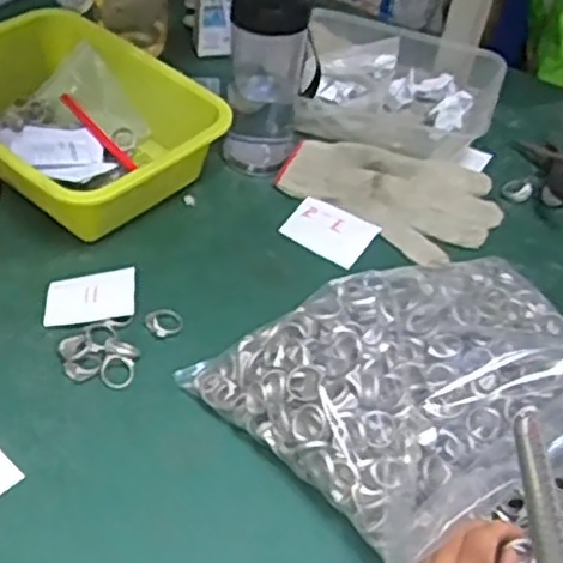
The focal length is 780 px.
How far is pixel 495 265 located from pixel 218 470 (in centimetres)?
28.1

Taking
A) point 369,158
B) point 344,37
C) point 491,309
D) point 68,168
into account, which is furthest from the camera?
point 344,37

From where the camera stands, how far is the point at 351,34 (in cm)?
91.9

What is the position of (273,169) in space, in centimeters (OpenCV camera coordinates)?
(-0.9, -10.7, 78.4)

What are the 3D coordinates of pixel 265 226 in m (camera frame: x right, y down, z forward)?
(-0.016, -0.048, 0.722)

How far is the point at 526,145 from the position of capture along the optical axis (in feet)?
2.75

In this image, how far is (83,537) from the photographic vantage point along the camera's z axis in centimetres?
48.3

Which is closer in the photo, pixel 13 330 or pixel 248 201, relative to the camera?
pixel 13 330

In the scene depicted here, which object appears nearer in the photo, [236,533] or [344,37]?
[236,533]

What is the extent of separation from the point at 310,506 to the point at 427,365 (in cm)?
12.1

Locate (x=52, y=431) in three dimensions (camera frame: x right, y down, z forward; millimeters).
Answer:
(-163, 106, 537)

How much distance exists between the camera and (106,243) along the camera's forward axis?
684mm

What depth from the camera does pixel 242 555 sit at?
48.5 centimetres

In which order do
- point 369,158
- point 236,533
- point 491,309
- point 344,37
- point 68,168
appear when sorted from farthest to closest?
point 344,37
point 369,158
point 68,168
point 491,309
point 236,533

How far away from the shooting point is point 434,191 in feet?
2.49

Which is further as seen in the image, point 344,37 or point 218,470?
point 344,37

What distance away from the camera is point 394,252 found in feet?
2.34

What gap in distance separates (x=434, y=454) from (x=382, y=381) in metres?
0.06

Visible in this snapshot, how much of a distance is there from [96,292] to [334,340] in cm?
20.8

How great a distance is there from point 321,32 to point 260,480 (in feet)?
1.97

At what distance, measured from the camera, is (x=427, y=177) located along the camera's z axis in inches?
30.41

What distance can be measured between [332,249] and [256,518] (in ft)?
0.92

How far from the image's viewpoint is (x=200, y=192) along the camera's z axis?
2.418 feet
